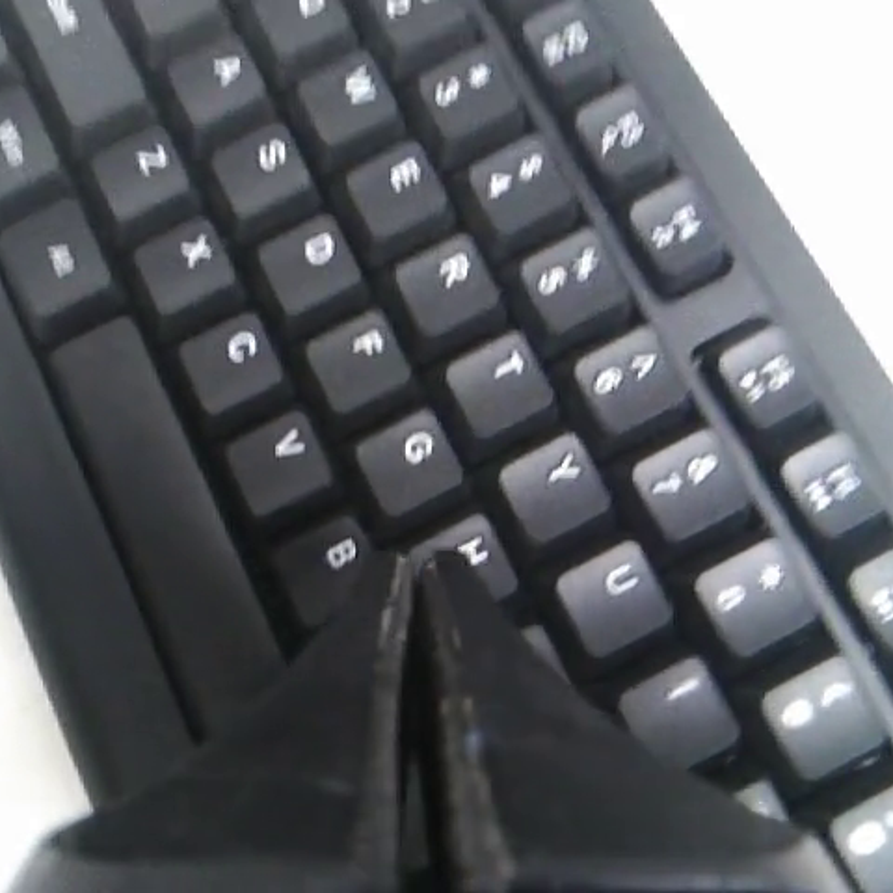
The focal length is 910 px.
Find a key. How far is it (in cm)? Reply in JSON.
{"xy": [53, 261], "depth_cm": 15.9}
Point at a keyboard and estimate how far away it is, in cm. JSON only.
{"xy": [296, 287], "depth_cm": 15.5}
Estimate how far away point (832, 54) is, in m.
0.18
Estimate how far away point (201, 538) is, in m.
0.15
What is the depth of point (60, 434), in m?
0.16
